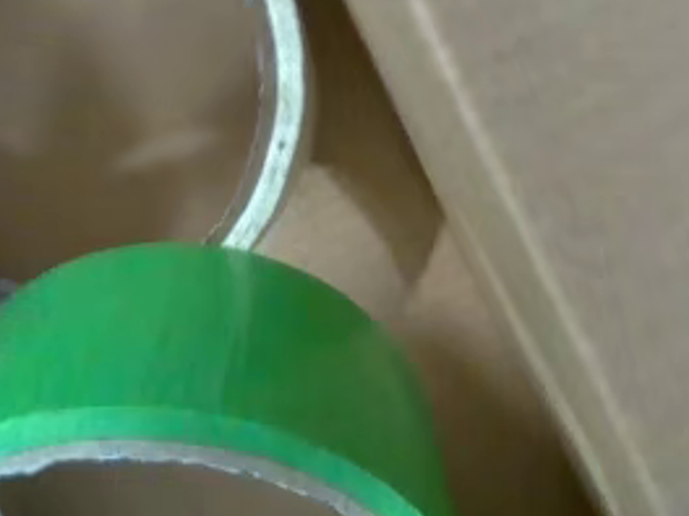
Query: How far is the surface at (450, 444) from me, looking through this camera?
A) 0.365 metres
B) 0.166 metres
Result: B) 0.166 metres
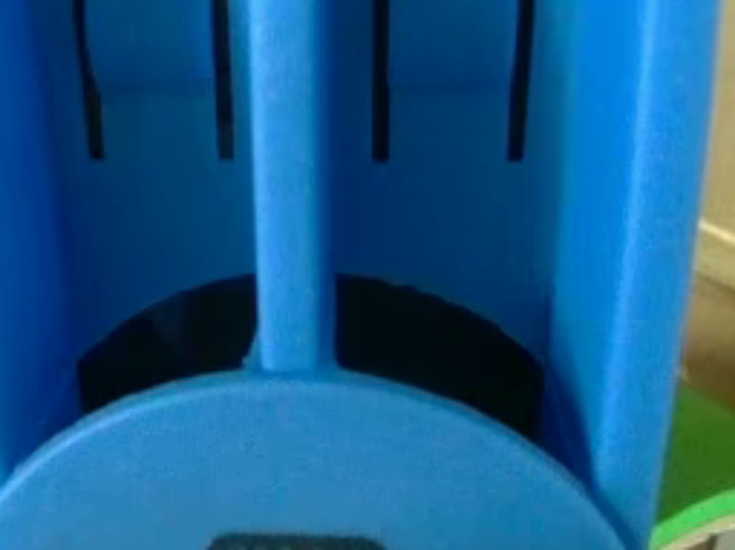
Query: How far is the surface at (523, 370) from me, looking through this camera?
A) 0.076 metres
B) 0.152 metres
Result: A) 0.076 metres
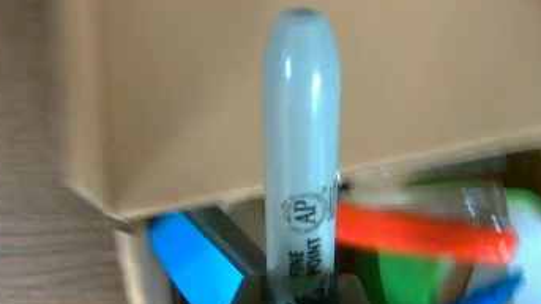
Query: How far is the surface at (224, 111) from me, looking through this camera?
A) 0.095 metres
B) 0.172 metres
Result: B) 0.172 metres
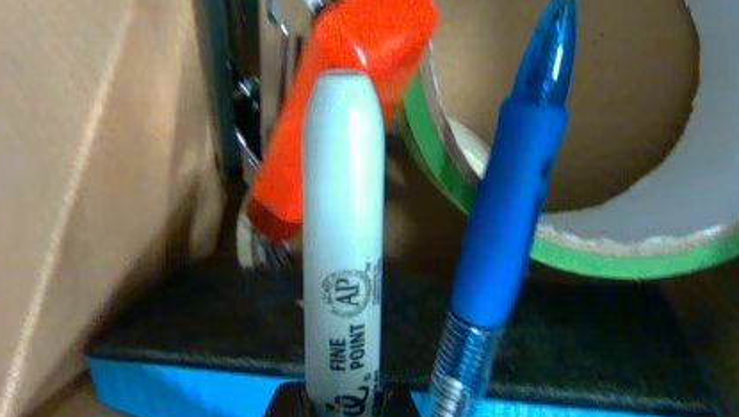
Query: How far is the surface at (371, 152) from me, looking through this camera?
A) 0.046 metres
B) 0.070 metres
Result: B) 0.070 metres
